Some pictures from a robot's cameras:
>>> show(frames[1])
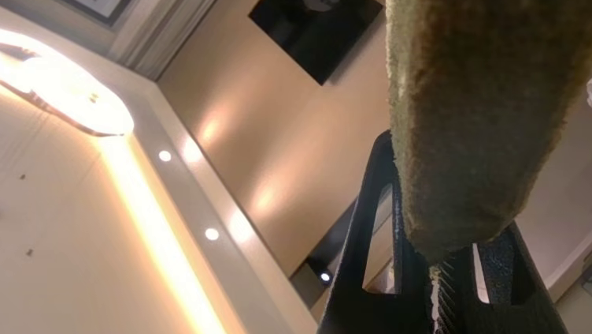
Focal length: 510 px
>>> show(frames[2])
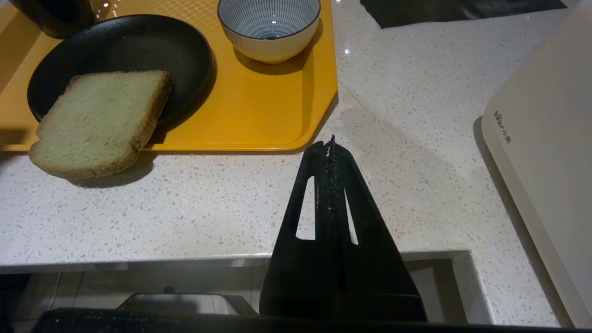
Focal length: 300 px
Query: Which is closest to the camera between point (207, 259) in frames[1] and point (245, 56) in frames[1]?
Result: point (207, 259) in frames[1]
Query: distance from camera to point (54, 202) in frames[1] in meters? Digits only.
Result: 3.16
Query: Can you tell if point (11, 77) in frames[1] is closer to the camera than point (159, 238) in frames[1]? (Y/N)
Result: Y.
